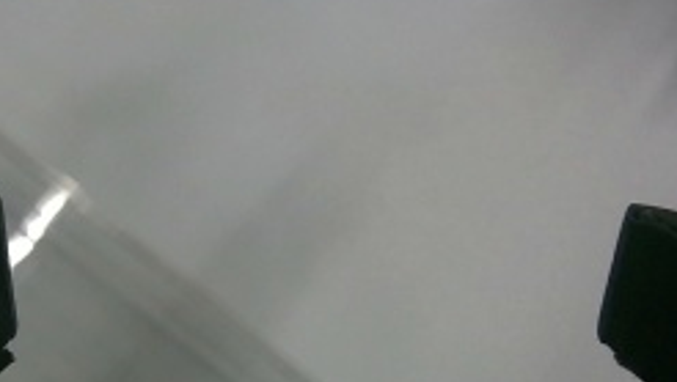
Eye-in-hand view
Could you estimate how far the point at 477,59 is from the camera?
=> 0.293 meters
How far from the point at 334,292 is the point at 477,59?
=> 0.133 meters
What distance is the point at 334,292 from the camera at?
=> 0.239 meters
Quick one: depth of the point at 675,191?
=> 0.296 meters
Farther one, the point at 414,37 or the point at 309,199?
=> the point at 414,37
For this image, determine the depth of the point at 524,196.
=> 0.275 meters
